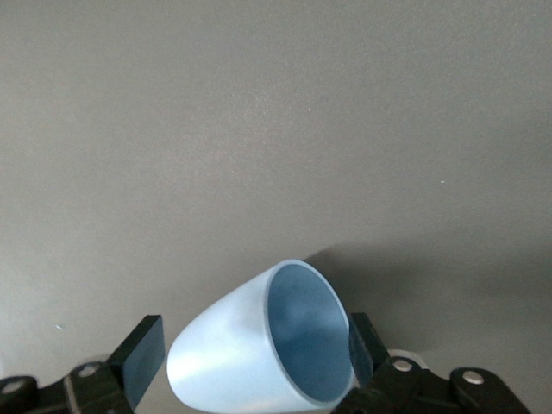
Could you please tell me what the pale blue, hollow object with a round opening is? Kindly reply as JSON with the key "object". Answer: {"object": "cup"}
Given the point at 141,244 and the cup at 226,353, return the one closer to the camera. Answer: The cup at 226,353.
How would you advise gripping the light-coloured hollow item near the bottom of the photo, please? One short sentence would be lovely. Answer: Please grip it gently by its sides so that it doesn't slip or get squashed.
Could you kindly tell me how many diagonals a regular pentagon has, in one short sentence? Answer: A regular pentagon has five diagonals.
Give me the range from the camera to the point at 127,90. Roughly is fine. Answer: 25 centimetres.
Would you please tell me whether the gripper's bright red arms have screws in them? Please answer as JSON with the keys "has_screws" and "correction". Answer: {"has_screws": true, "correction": "The gripper's arms are black, not bright red."}
